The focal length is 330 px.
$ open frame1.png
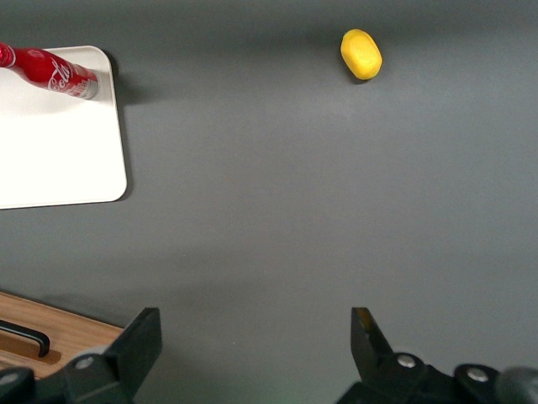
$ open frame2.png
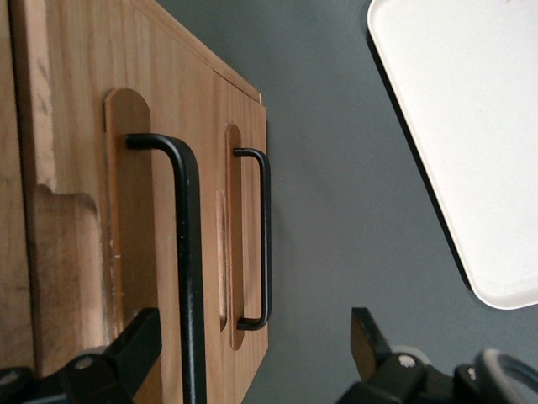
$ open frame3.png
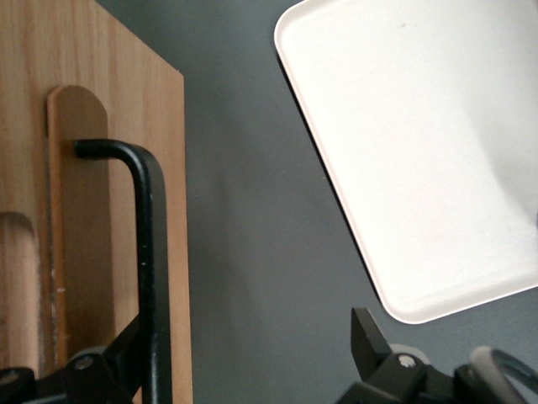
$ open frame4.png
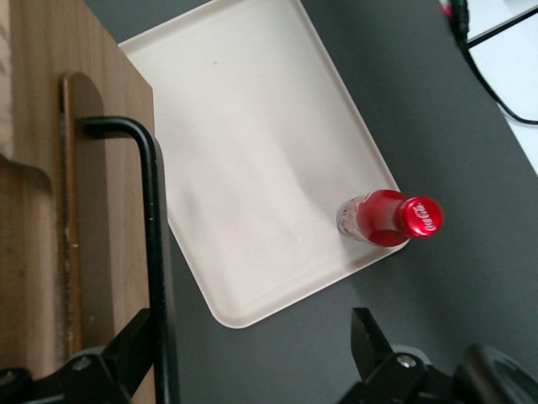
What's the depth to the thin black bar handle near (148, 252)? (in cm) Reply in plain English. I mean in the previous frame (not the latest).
From the lens, the thin black bar handle near (148, 252) is about 11.9 cm away.

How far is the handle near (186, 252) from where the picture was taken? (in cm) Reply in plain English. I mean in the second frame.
The handle near (186, 252) lies at roughly 15.0 cm from the camera.

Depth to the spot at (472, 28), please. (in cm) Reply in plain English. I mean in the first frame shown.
Seen from the camera, the spot at (472, 28) lies at a depth of 55.8 cm.

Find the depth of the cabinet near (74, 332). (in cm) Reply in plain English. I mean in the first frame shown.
The range from the camera to the cabinet near (74, 332) is 57.9 cm.

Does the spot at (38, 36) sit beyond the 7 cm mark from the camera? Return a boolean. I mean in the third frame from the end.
True

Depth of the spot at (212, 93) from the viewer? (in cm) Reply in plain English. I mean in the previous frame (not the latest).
The spot at (212, 93) sits 39.8 cm from the camera.

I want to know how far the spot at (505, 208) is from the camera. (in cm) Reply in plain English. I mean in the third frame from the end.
The depth of the spot at (505, 208) is 35.8 cm.

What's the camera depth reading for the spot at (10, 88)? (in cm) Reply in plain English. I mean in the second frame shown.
Along the camera's viewing axis, the spot at (10, 88) is 10.7 cm out.

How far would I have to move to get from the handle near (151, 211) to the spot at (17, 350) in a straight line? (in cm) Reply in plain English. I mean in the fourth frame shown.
In the real scene, the handle near (151, 211) and the spot at (17, 350) are separated by 6.7 cm, point to point.

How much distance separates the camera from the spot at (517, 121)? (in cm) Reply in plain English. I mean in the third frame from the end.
The spot at (517, 121) lies at roughly 34.7 cm from the camera.

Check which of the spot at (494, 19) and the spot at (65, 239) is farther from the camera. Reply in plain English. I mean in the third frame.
Of the spot at (494, 19) and the spot at (65, 239), the more remote from the camera is the spot at (494, 19).

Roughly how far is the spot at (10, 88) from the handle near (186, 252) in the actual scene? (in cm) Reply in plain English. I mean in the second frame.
Taking depth into account, the spot at (10, 88) and the handle near (186, 252) are 8.8 cm apart.

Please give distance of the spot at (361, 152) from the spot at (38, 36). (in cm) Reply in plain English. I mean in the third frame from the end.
From the spot at (361, 152) to the spot at (38, 36) it is 33.6 cm.

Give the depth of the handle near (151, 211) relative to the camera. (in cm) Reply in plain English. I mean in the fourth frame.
Relative to the camera, the handle near (151, 211) sits at a depth of 13.8 cm.

